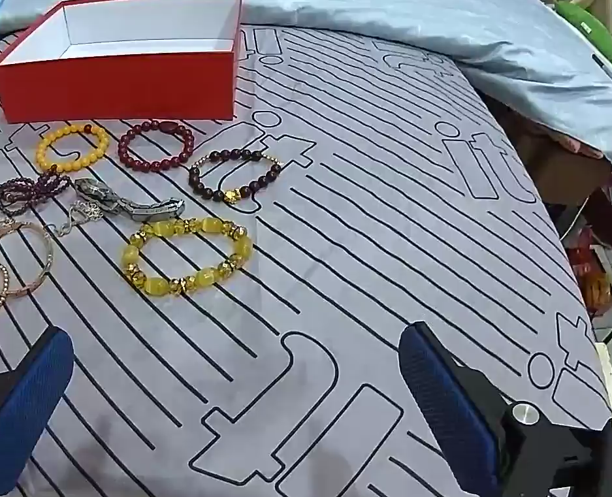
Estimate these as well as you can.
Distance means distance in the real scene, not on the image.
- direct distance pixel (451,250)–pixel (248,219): 0.15 m
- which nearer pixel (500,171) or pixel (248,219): pixel (248,219)
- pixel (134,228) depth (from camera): 0.25 m
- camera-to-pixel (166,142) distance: 0.31 m
